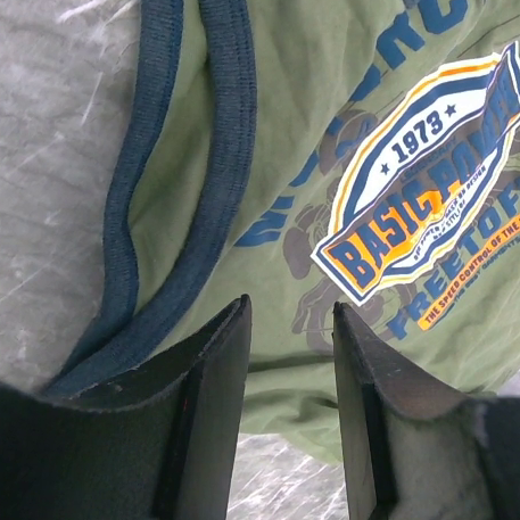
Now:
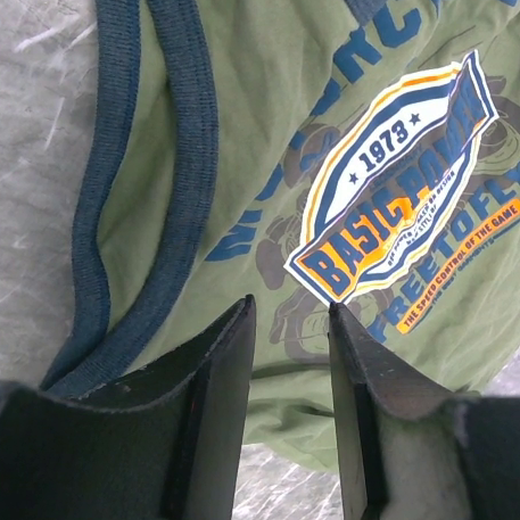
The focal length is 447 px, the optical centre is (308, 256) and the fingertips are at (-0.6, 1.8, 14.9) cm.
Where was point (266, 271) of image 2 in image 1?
[292, 259]
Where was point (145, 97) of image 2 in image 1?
[184, 74]
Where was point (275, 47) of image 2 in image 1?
[320, 27]
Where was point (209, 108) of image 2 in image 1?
[249, 89]
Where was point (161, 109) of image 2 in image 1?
[199, 88]
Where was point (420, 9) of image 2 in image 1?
out of view
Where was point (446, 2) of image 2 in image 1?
out of view
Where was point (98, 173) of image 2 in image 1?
[134, 151]
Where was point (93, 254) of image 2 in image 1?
[124, 234]
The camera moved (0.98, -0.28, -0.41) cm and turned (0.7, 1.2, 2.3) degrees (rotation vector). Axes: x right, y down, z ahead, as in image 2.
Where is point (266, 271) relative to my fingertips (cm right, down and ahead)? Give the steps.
Match in image 1: (292, 259)
Lens distortion: small
Corrected for the turn = (292, 259) rotated by (-0.7, -1.2, -2.3) degrees = (283, 265)
Shift in x = 283 − 266 = 17 px
Pixels from centre = 283 − 308 = -25 px
Depth = (focal length × move right − pixels from centre × move ahead) ÷ shift = (447 × 0.98 − (-25) × (-0.41)) ÷ 17 = (438.06 − 10.25) ÷ 17 = 427.81 ÷ 17 = 25.2 cm
Right of the camera = (x − centre x) × depth ÷ focal length = (266 − 308) × 25.2 ÷ 447 = -2.4 cm
Down from the camera = (y − centre y) × depth ÷ focal length = (271 − 256) × 25.2 ÷ 447 = 0.8 cm
From the fingertips = (right, down, depth) − fingertips = (-2.4, 0.8, 25.2) − (-0.6, 1.8, 14.9) = (-1.8, -1.0, 10.3) cm
If I closed now, would that point be between the fingertips? no
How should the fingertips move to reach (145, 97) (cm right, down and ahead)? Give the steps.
Match in image 1: (184, 74)
Lens distortion: small
Corrected for the turn = (184, 74) rotated by (-0.7, -1.2, -2.3) degrees = (167, 85)
Shift in x = 167 − 145 = 22 px
Pixels from centre = 167 − 308 = -141 px
Depth = (focal length × move right − pixels from centre × move ahead) ÷ shift = (447 × 0.98 − (-141) × (-0.41)) ÷ 22 = (438.06 − 57.81) ÷ 22 = 380.25 ÷ 22 = 17.3 cm
Right of the camera = (x − centre x) × depth ÷ focal length = (145 − 308) × 17.3 ÷ 447 = -6.3 cm
Down from the camera = (y − centre y) × depth ÷ focal length = (97 − 256) × 17.3 ÷ 447 = -6.2 cm
From the fingertips = (right, down, depth) − fingertips = (-6.3, -6.2, 17.3) − (-0.6, 1.8, 14.9) = (-5.7, -8.0, 2.4) cm
If I closed now, would that point be between the fingertips? no
